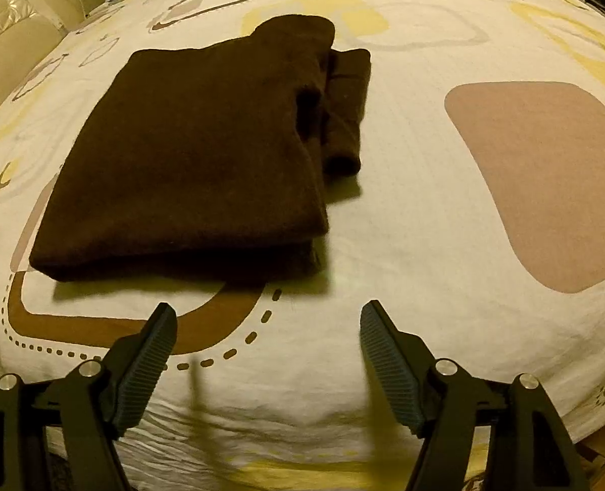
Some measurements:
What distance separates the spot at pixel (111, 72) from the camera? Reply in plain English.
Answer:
From the lens, the spot at pixel (111, 72) is about 0.345 m away.
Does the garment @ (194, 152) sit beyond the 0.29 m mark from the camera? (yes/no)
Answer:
no
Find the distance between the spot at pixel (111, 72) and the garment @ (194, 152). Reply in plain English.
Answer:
The estimated distance from the garment @ (194, 152) to the spot at pixel (111, 72) is 0.353 m.
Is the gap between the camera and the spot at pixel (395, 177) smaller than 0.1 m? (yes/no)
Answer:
no
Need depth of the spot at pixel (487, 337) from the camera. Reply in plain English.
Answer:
The range from the camera to the spot at pixel (487, 337) is 0.113 m.
